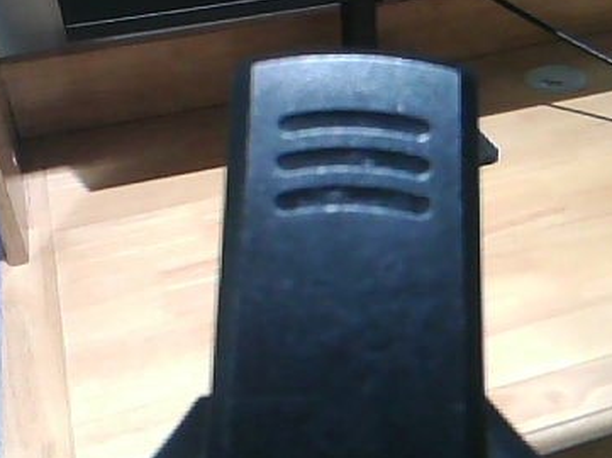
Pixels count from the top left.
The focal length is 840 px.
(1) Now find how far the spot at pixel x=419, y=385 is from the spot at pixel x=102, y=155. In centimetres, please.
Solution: About 76.5 centimeters.
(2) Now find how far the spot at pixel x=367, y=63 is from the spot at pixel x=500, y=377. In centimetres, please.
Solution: About 45.5 centimeters.
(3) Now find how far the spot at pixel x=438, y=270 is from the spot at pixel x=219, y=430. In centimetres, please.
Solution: About 3.1 centimeters.
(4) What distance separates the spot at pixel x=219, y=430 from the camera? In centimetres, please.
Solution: About 9.0 centimeters.
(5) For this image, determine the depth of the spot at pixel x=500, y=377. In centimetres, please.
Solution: About 53.1 centimeters.
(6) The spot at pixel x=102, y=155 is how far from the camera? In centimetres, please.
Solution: About 82.1 centimeters.
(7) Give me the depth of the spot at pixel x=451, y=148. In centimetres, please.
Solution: About 10.3 centimeters.
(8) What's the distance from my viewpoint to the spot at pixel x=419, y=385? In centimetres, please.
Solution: About 9.0 centimeters.
